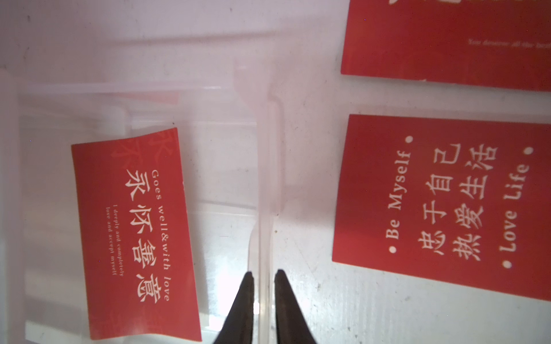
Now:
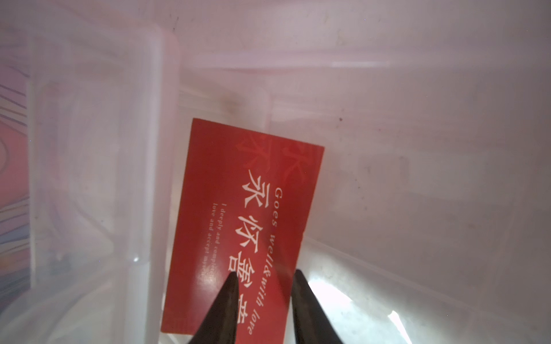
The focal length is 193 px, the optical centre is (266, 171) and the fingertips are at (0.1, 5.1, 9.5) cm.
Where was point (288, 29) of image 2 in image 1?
[131, 64]
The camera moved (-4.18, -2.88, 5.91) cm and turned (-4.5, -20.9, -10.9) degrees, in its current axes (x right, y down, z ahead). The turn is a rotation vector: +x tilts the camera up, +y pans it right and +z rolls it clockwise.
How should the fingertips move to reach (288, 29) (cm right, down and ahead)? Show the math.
Same point in image 1: (131, 64)
Lens distortion: small
Corrected for the turn = (131, 64) rotated by (4.5, 20.9, 10.9) degrees = (234, 45)
Disparity in x = 234 - 288 = -54 px
Pixels from centre = 234 - 266 = -32 px
Depth = (focal length · move right - pixels from centre · move ahead) / disparity = (193 · (-4.18) - (-32) · 5.91) / (-54) = (-806.74 - (-189.12)) / (-54) = -617.62 / (-54) = 11.4 cm
Right of the camera ≈ 1.3 cm
Down from the camera ≈ -7.8 cm
From the fingertips = (right, down, depth) - fingertips = (1.3, -7.8, 11.4) - (0.1, 5.1, 9.5) = (1.2, -12.9, 1.9) cm
Would closing now pinch that exact spot? no
